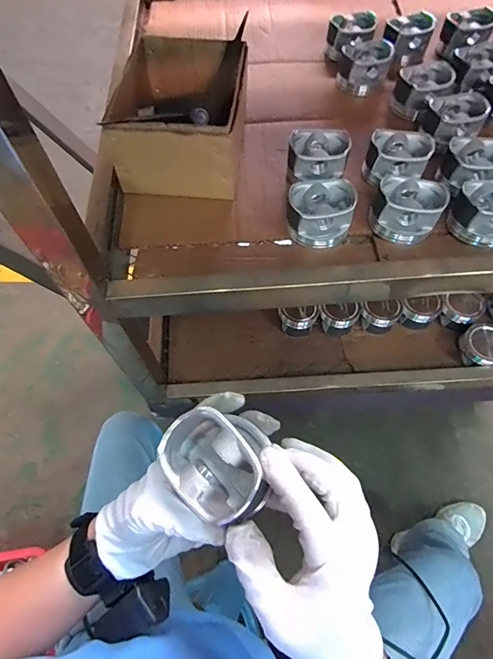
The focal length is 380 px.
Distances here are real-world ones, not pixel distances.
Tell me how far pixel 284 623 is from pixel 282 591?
0.019 m

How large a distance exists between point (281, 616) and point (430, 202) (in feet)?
1.452

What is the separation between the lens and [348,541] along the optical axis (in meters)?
0.248

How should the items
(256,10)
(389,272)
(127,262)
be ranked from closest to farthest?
1. (389,272)
2. (127,262)
3. (256,10)

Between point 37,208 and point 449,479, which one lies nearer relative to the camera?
point 37,208

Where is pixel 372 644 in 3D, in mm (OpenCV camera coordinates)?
(85, 213, 256)

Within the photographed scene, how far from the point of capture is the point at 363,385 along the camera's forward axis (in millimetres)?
667

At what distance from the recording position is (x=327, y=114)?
2.020 feet

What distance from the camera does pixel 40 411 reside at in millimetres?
1201

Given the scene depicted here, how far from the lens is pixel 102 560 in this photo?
0.974ft

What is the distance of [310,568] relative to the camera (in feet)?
0.765

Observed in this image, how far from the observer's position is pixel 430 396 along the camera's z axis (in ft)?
3.732

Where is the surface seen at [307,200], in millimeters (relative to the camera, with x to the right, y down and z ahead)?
(71, -151, 459)

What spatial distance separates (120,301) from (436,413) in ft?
3.370

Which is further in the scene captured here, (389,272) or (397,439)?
(397,439)

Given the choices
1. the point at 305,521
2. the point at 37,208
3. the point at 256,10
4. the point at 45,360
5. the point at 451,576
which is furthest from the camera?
the point at 45,360

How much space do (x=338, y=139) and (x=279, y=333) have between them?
0.357 m

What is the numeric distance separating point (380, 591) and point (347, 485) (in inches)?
17.17

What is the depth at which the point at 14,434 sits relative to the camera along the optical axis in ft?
3.801

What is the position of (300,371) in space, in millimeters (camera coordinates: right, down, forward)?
(98, 77, 703)

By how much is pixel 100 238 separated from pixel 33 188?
6.49 inches

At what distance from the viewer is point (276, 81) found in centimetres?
64.2

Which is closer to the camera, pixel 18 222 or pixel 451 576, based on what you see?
pixel 18 222
